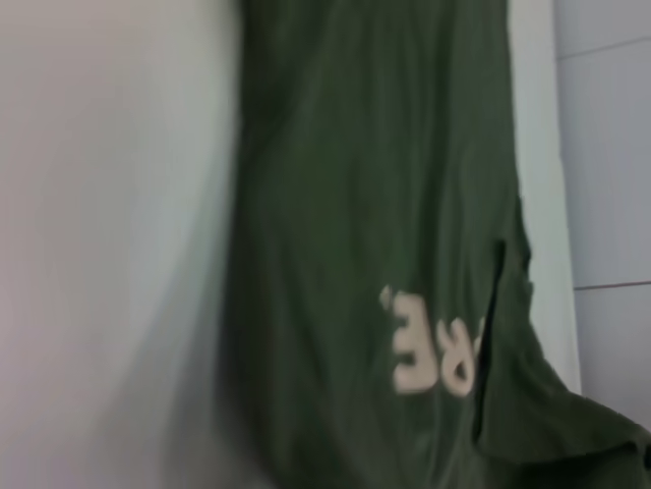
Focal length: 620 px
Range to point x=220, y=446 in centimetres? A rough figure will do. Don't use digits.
Twenty-two centimetres.
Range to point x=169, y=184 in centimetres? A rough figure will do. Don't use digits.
Twenty-one centimetres.
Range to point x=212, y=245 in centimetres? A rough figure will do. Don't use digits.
Twenty-three centimetres.
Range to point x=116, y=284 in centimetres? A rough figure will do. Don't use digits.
Nineteen centimetres.
